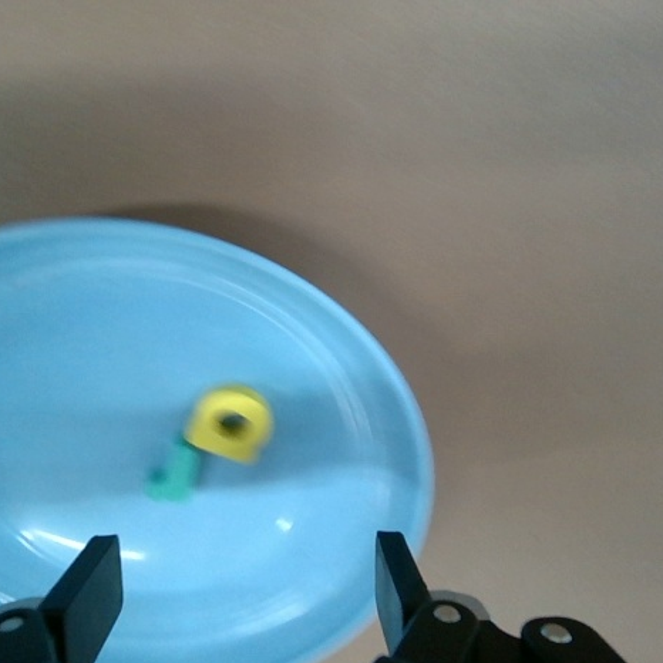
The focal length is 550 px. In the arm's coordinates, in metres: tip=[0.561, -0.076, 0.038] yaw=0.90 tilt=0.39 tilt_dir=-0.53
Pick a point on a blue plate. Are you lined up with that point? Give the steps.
Blue plate: pixel (13, 380)
Going straight down, the gripper lands at: (249, 467)
Error right in the image ≈ -0.076 m
Error up in the image ≈ 0.041 m
Image right, in the arm's axes = (cos(yaw), sin(yaw)) = (cos(0.90), sin(0.90)) = (0.622, 0.783)
Image up, in the arm's axes = (-sin(yaw), cos(yaw)) = (-0.783, 0.622)
Move = error right · image right + error up · image up = -0.076 · (0.622, 0.783) + 0.041 · (-0.783, 0.622) = (-0.079, -0.034) m
New position = tip + move = (0.561, -0.076) + (-0.079, -0.034) = (0.482, -0.110) m
Length of the move = √((-0.079)² + (-0.034)²) = 0.086 m
Lined up (within 0.02 m)? 0.086 ≥ 0.02, so no
